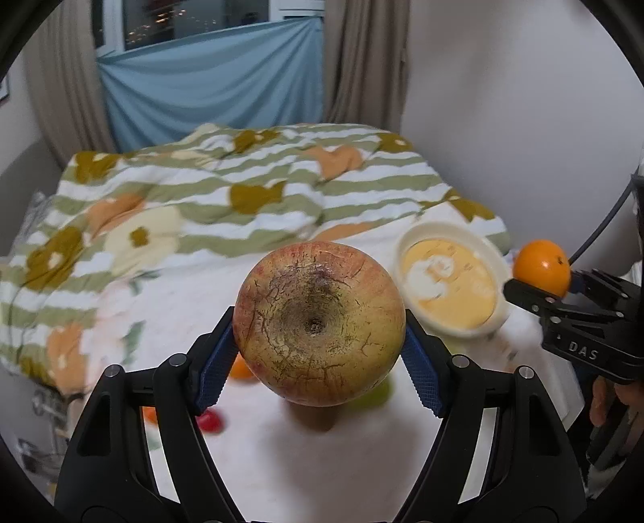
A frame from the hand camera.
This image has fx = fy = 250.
In this photo, of the spot at column 302, row 427 and the big yellow-red apple at column 319, row 324, the one closer to the camera is the big yellow-red apple at column 319, row 324.
The front-to-back separation from the spot at column 315, row 409 back to the spot at column 147, row 335 is 3.7 cm.
The segment joining the table at column 306, row 455 and the big yellow-red apple at column 319, row 324 has a length of 20.6 cm.
The table at column 306, row 455 appears at a camera distance of 17.9 cm.
Of the spot at column 336, row 420 and the spot at column 468, row 254, the more remote from the camera is the spot at column 468, row 254.
Between the spot at column 346, row 200 and the spot at column 518, row 339, the lens is nearest to the spot at column 518, row 339.
